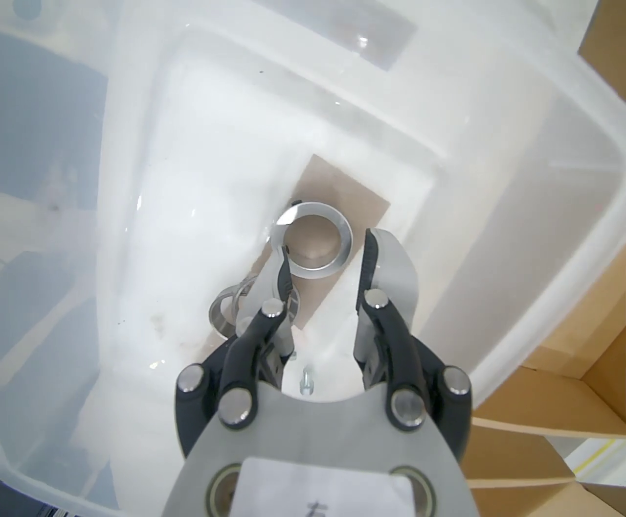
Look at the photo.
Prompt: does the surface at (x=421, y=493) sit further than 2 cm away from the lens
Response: Yes.

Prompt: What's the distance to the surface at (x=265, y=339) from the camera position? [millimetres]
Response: 79 mm.

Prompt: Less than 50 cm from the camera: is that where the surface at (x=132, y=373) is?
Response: Yes.

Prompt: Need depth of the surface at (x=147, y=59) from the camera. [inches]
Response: 4.8 in.

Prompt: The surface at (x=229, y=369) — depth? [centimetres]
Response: 6.8 cm.

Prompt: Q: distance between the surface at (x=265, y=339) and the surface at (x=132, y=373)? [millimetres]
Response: 224 mm.

